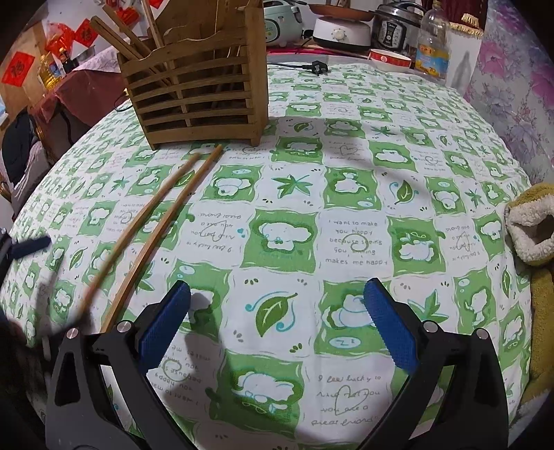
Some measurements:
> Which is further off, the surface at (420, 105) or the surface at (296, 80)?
surface at (296, 80)
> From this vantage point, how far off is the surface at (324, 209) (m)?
0.144
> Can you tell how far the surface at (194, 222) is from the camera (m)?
0.147
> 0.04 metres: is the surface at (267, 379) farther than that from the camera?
Yes.
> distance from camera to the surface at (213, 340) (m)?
0.099
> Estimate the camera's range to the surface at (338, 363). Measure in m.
0.087
